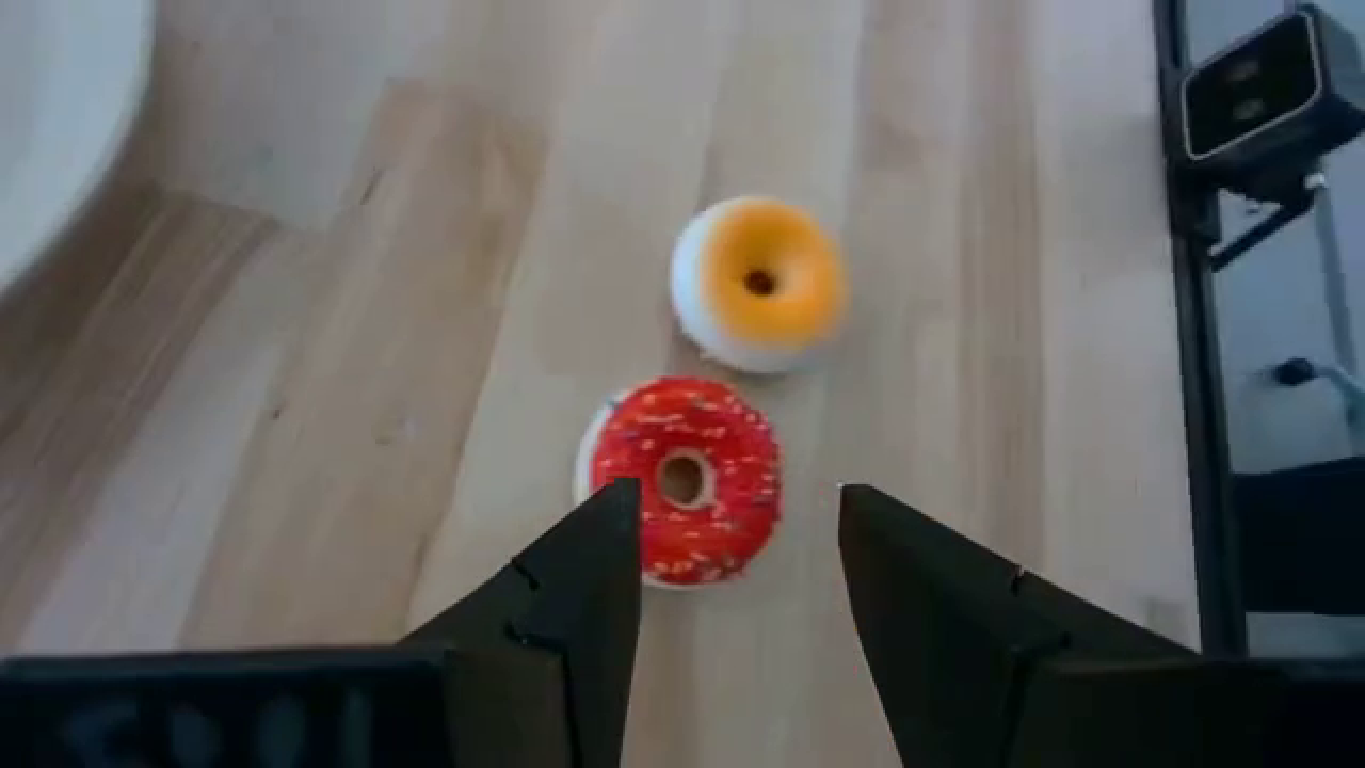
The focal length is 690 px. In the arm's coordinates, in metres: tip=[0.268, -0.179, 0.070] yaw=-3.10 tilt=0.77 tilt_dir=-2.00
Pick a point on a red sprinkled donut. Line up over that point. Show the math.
Red sprinkled donut: pixel (683, 478)
Where the gripper would land: (615, 552)
Gap right in the picture ≈ 0.012 m
Gap up in the picture ≈ 0.017 m
Picture right, in the arm's axes = (cos(yaw), sin(yaw)) = (cos(-3.10), sin(-3.10)) = (-0.999, -0.042)
Picture up, in the arm's axes = (-sin(yaw), cos(yaw)) = (0.042, -0.999)
Move = gap right × picture right + gap up × picture up = 0.012 × (-0.999, -0.042) + 0.017 × (0.042, -0.999) = (-0.011, -0.017) m
Goal = tip + move = (0.268, -0.179) + (-0.011, -0.017) = (0.257, -0.196) m
Length of the move = √((-0.011)² + (-0.017)²) = 0.02025 m
Lined up to begin with (within 0.02 m)? 0.02025 ≥ 0.02, so no
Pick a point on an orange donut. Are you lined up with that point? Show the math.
Orange donut: pixel (760, 278)
Where the gripper would land: (615, 552)
Gap right in the picture ≈ 0.032 m
Gap up in the picture ≈ 0.073 m
Picture right, in the arm's axes = (cos(yaw), sin(yaw)) = (cos(-3.10), sin(-3.10)) = (-0.999, -0.042)
Picture up, in the arm's axes = (-sin(yaw), cos(yaw)) = (0.042, -0.999)
Move = gap right × picture right + gap up × picture up = 0.032 × (-0.999, -0.042) + 0.073 × (0.042, -0.999) = (-0.029, -0.074) m
Goal = tip + move = (0.268, -0.179) + (-0.029, -0.074) = (0.239, -0.253) m
Length of the move = √((-0.029)² + (-0.074)²) = 0.079 m
Lined up (within 0.02 m)? 0.079 ≥ 0.02, so no
